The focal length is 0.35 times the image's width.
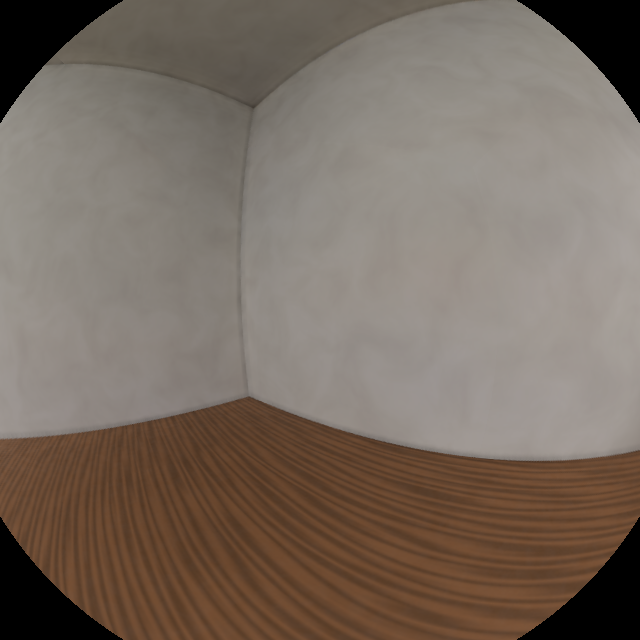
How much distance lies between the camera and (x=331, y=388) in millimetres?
1384

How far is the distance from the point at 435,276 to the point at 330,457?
3.435 feet

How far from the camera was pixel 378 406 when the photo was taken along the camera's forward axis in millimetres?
1170

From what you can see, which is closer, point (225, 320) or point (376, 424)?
point (376, 424)

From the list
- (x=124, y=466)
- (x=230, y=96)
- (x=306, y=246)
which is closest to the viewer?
(x=124, y=466)

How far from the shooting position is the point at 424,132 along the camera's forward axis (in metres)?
0.855

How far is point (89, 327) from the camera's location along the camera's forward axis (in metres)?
1.007

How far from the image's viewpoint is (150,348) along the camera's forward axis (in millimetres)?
1388

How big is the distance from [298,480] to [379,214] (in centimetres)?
139.5

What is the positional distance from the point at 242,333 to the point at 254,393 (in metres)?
0.579

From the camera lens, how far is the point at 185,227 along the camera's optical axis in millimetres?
1600

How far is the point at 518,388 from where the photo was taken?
69.0 centimetres

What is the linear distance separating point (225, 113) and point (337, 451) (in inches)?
136.19

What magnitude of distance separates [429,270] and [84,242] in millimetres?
2264

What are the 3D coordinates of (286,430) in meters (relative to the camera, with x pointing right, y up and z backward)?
(-0.222, -0.733, -1.368)

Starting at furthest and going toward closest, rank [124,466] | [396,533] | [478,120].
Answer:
[124,466]
[478,120]
[396,533]

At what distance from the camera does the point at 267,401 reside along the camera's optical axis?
6.103ft

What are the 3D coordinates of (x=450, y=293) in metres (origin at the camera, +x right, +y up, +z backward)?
(0.591, 0.120, -0.904)

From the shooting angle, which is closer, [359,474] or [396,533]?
[396,533]

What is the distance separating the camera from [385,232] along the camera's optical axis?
3.592 feet

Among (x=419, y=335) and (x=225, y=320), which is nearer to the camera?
(x=419, y=335)

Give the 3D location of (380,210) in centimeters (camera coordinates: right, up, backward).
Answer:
(32.8, 59.4, -110.0)

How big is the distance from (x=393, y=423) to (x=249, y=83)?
11.998ft
